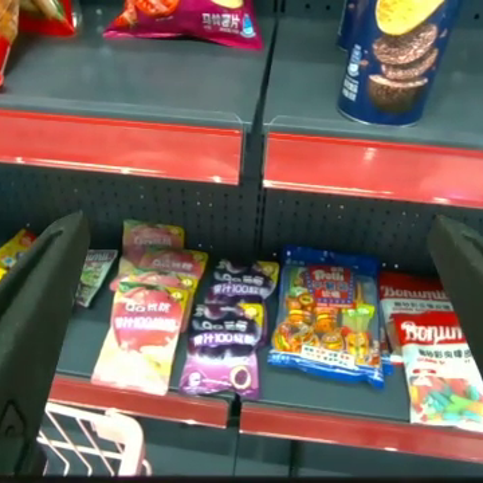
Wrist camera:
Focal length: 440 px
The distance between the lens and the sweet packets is 65.9cm.
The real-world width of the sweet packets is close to 11.4cm.
